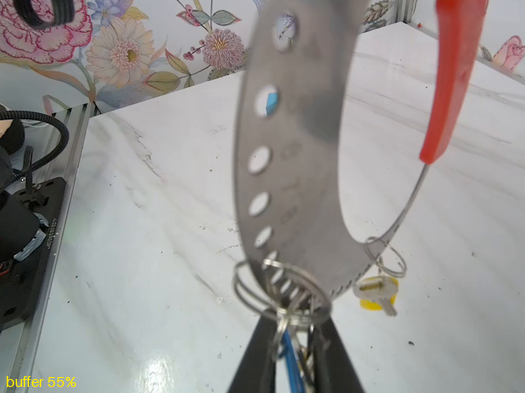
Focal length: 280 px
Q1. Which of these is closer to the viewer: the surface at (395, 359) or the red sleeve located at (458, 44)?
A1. red sleeve located at (458, 44)

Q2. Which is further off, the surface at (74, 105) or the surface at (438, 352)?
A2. surface at (74, 105)

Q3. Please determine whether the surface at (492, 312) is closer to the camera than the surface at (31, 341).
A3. yes

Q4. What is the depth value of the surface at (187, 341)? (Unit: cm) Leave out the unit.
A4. 28.4

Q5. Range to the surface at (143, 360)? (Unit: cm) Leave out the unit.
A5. 28.3

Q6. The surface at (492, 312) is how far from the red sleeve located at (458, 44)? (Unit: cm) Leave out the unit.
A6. 26.7

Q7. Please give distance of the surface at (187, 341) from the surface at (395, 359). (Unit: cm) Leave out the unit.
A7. 18.1

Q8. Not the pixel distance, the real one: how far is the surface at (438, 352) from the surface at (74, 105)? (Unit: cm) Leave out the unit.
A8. 70.3

